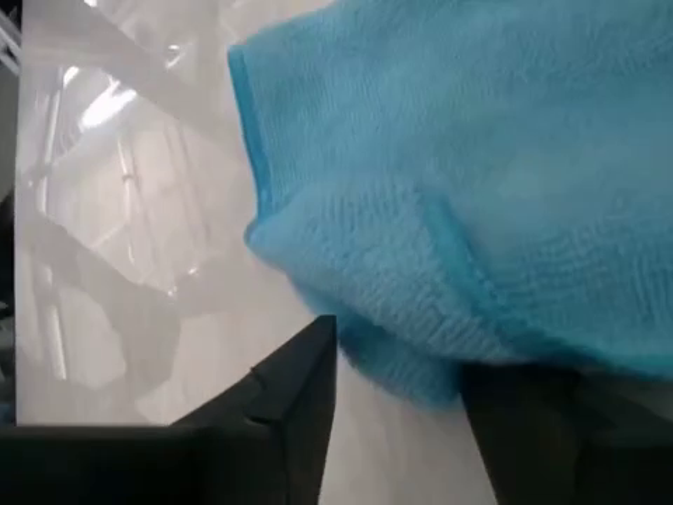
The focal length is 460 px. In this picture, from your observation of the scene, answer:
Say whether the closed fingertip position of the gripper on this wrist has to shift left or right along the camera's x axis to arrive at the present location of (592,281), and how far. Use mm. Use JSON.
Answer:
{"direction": "right", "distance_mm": 34}

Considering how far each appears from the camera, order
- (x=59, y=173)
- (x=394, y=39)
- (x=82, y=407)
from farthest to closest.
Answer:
(x=59, y=173) > (x=82, y=407) > (x=394, y=39)

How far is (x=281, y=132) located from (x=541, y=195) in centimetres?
8.4

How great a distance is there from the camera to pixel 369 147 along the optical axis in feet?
0.431

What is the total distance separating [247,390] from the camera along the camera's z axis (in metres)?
0.069

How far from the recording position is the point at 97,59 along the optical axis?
10.41 inches

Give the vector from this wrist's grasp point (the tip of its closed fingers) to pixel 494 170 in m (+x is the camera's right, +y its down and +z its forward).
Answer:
(0.023, -0.040, 0.002)

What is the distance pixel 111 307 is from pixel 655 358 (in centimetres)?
18.3

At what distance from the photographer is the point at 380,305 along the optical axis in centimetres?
9.8

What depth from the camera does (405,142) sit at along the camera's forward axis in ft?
0.410

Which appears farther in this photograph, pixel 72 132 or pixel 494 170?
pixel 72 132

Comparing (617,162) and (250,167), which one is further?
(250,167)

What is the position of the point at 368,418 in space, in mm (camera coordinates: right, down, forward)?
(8, 42, 114)

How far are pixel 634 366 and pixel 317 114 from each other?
0.365ft

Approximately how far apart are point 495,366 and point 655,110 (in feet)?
0.227

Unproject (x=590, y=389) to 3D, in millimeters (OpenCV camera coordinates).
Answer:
(39, 21, 67)

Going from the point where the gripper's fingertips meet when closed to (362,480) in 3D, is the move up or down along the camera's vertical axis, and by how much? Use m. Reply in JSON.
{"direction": "down", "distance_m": 0.036}

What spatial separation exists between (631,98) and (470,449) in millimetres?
88

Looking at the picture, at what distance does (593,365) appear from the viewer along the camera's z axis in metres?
0.086

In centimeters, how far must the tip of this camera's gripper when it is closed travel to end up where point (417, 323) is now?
1.6

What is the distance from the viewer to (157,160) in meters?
0.200

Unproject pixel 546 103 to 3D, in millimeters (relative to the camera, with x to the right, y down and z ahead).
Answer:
(52, -37, 110)

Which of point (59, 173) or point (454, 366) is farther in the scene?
point (59, 173)

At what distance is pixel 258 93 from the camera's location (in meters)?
0.151

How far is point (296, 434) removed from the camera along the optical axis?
0.064 m

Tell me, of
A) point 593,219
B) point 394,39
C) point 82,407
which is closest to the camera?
point 593,219
